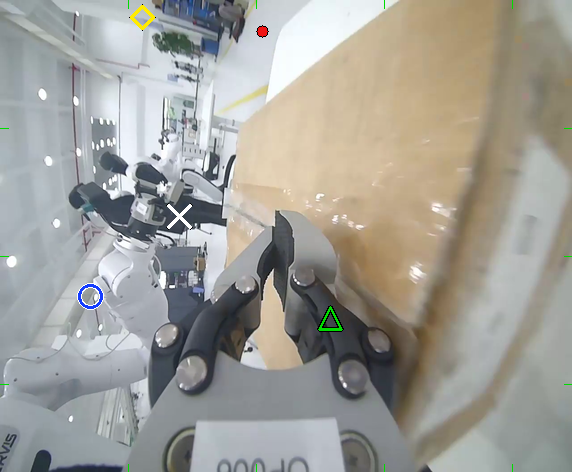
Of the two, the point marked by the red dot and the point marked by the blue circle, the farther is the point marked by the blue circle.
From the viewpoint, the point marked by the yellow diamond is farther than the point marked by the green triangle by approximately 14 feet.
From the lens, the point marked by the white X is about 6 feet away.
